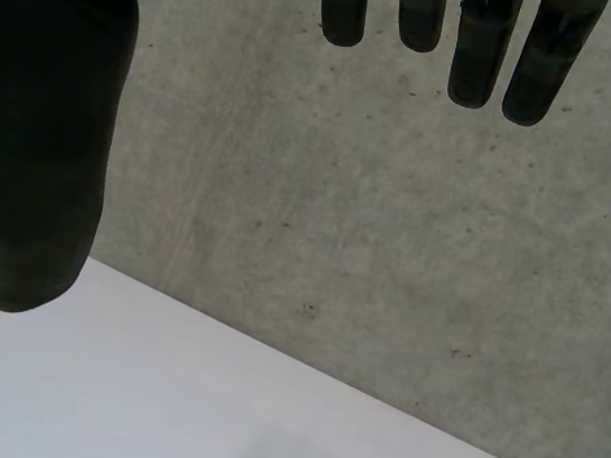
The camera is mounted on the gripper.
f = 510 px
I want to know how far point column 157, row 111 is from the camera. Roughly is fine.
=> ~72 centimetres
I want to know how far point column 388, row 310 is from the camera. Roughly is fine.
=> ~69 centimetres
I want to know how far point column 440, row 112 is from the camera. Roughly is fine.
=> ~64 centimetres
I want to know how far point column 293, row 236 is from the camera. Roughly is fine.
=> ~70 centimetres
